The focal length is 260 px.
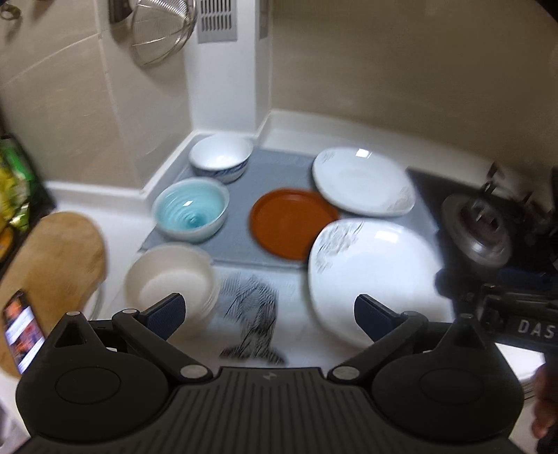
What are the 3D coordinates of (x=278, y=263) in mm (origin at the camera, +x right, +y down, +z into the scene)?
(-1, 38, 383)

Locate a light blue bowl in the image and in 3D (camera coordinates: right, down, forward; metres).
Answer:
(190,209), at (-0.152, -0.049, 0.431)

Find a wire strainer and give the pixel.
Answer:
(163, 31)

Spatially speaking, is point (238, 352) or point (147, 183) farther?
point (147, 183)

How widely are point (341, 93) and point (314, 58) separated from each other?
13.2 centimetres

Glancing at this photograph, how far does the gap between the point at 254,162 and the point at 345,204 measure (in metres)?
0.229

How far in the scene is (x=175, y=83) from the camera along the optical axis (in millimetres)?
438

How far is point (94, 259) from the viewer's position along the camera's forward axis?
1.164 feet

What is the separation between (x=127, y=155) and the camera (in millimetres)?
353

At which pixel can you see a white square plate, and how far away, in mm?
[362,182], 521 mm

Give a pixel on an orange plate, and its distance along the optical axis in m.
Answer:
(286, 221), 0.432 m

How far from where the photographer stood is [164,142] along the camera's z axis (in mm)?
450

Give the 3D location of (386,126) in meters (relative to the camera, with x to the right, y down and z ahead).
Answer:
(0.340, -0.348, 0.715)

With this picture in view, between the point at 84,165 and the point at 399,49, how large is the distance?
31.81 inches

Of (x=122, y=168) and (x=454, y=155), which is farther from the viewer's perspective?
(x=454, y=155)

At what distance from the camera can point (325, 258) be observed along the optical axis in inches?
14.81

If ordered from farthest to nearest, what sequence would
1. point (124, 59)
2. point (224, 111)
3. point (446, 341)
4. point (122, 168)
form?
1. point (224, 111)
2. point (122, 168)
3. point (124, 59)
4. point (446, 341)

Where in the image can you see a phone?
[21,331]

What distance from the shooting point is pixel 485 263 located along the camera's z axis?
39.2 cm

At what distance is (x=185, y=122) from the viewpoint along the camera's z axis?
0.524 m

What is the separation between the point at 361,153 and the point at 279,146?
0.210 m

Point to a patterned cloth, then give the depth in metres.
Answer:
(254, 314), 0.330 metres

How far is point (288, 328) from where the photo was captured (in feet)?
1.049
